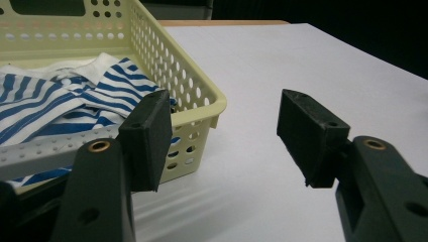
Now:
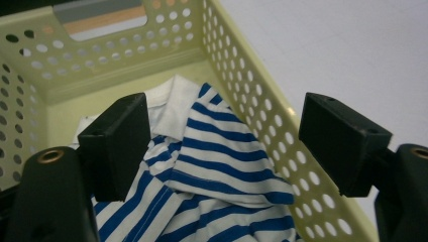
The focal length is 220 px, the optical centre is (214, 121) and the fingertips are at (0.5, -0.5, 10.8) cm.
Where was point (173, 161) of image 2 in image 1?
[85, 93]
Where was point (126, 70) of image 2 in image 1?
[60, 51]
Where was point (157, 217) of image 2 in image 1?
[57, 107]
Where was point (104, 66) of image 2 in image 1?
[39, 43]
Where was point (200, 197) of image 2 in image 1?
[102, 110]
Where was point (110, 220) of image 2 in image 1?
[10, 109]
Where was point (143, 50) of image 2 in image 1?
[79, 38]
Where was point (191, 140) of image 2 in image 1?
[105, 85]
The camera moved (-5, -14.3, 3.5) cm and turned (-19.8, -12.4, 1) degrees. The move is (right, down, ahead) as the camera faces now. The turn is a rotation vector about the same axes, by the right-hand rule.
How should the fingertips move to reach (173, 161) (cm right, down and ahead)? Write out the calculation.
In image 1: (85, 93)
Lens distortion: small
Without the rotation = (85, 93) rotated by (19.8, 12.4, -1) degrees = (132, 18)
Shift in y = 18 - 161 = -143 px
Pixels from centre = 18 - 121 = -103 px
Depth = (focal length × move down - pixels from centre × move ahead) / shift = (220 × (-14.3) - (-103) × 3.5) / (-143) = (-3146 - (-360.5)) / (-143) = -2785.5 / (-143) = 19.5 cm
Right of the camera = (x - centre x) × depth / focal length = (173 - 214) × 19.5 / 220 = -3.6 cm
Down from the camera = (y - centre y) × depth / focal length = (161 - 121) × 19.5 / 220 = 3.5 cm
From the fingertips = (right, down, depth) - fingertips = (-3.6, 3.5, 19.5) - (0.5, -0.5, 10.8) = (-4.1, 4.0, 8.7) cm
If I closed now, would that point be between the fingertips? no
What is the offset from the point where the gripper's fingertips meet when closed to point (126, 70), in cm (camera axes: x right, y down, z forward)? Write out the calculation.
In image 1: (60, 51)
Lens distortion: small
Without the rotation = (60, 51) rotated by (19.8, 12.4, -1) degrees = (101, -28)
Shift in y = -28 - 70 = -98 px
Pixels from centre = -28 - 121 = -149 px
Depth = (focal length × move down - pixels from centre × move ahead) / shift = (220 × (-14.3) - (-149) × 3.5) / (-98) = (-3146 - (-521.5)) / (-98) = -2624.5 / (-98) = 26.8 cm
Right of the camera = (x - centre x) × depth / focal length = (126 - 214) × 26.8 / 220 = -10.7 cm
Down from the camera = (y - centre y) × depth / focal length = (70 - 121) × 26.8 / 220 = -6.2 cm
From the fingertips = (right, down, depth) - fingertips = (-10.7, -6.2, 26.8) - (0.5, -0.5, 10.8) = (-11.2, -5.7, 16.0) cm
If I closed now, would that point be between the fingertips? no
